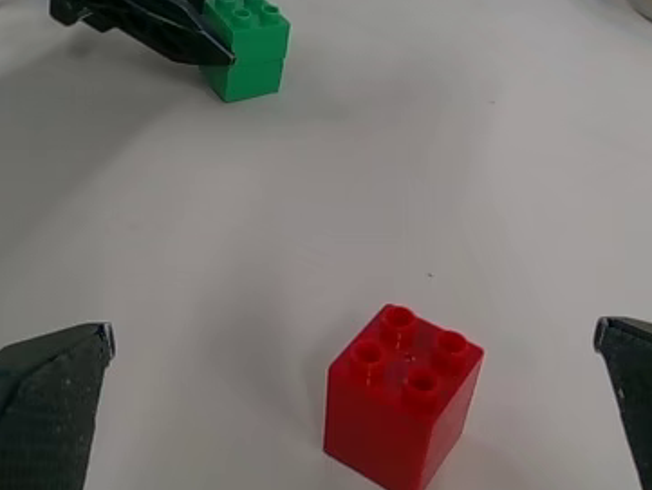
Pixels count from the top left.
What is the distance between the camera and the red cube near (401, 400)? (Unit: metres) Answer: about 0.176 metres
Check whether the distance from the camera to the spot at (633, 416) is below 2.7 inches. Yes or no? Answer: no
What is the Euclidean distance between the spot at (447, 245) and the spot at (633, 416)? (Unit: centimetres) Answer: about 19.1 centimetres
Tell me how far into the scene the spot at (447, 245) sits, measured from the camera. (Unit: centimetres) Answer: about 28.2 centimetres
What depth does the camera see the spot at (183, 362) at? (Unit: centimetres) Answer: about 23.2 centimetres
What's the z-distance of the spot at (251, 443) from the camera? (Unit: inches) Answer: about 8.3 inches
